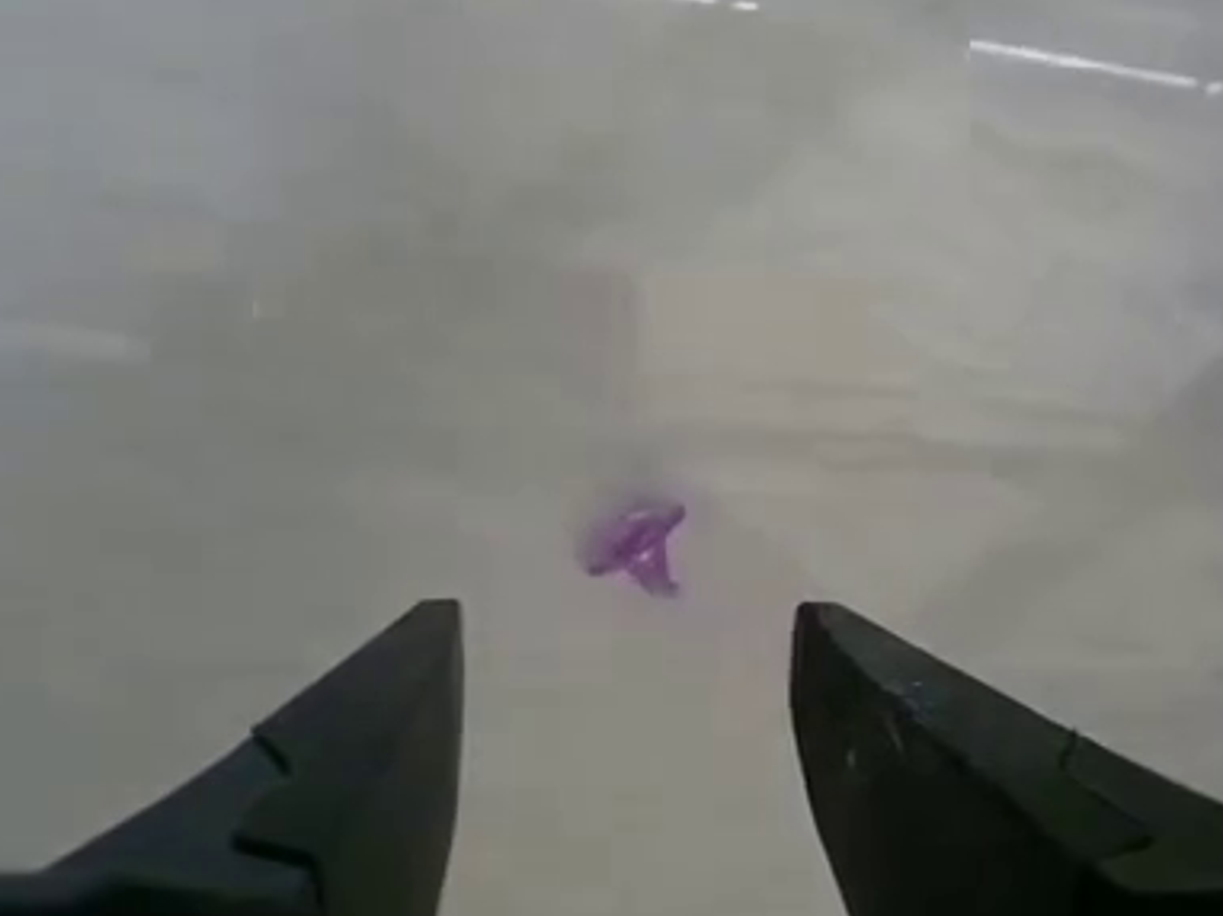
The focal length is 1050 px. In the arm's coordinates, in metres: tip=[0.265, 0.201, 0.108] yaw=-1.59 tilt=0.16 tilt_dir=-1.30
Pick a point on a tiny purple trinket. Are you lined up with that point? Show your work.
Tiny purple trinket: pixel (629, 542)
Where the gripper would land: (527, 413)
Offset right in the picture: about 0.021 m
Offset up in the picture: about -0.029 m
Picture right, in the arm's axes = (cos(yaw), sin(yaw)) = (cos(-1.59), sin(-1.59)) = (-0.019, -1.000)
Picture up, in the arm's axes = (-sin(yaw), cos(yaw)) = (1.000, -0.019)
Move = offset right * picture right + offset up * picture up = 0.021 * (-0.019, -1.000) + (-0.029) * (1.000, -0.019) = (-0.029, -0.020) m
Goal = tip + move = (0.265, 0.201) + (-0.029, -0.020) = (0.236, 0.181) m
Length of the move = sqrt((-0.029)^2 + (-0.020)^2) = 0.035 m
Lined up (within 0.02 m)? 0.035 >= 0.02, so no
